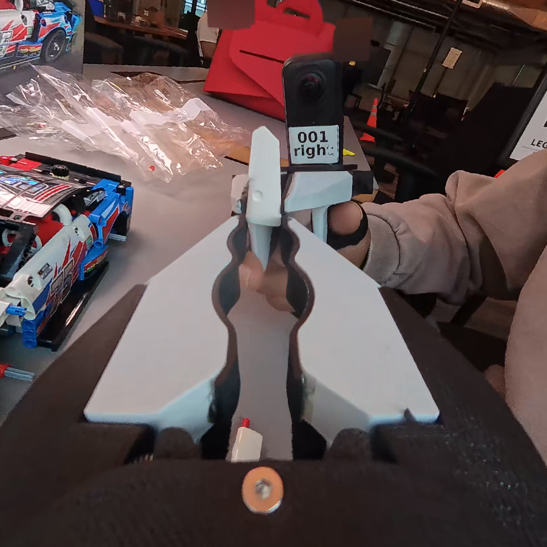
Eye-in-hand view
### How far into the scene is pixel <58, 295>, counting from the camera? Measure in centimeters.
23.2 centimeters

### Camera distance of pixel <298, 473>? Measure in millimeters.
54 millimeters

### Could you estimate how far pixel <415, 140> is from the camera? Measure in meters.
4.380 meters

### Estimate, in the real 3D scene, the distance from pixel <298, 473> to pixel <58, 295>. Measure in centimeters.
23.3 centimeters

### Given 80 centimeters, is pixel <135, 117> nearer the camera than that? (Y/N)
Y

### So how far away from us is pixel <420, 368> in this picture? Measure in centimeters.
7.5 centimeters

